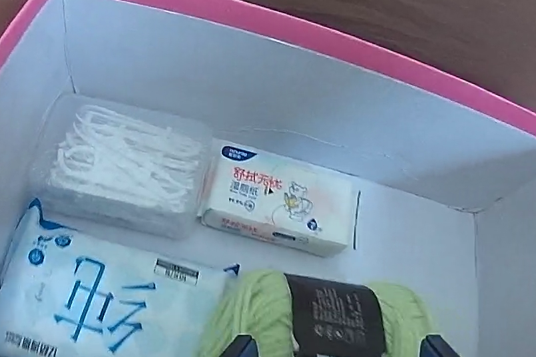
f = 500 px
Q1. Suppose the image is a map with north at the bottom. Is the light green yarn ball north of the white tissue pack at 279,205?
A1. Yes.

Q2. To slide the light green yarn ball horizontally in the image until it touches the blue wipes pack at 96,312, which way does the light green yarn ball move, right or left?
A2. Left.

Q3. To start with the leftmost of the two items in the image, which should the arm pick up, the light green yarn ball or the blue wipes pack at 96,312?
A3. The blue wipes pack.

Q4. Treating the image as a 2D array with row 0 at the bottom, is the white tissue pack at 279,205 in a higher-numbered row than the light green yarn ball?
A4. Yes.

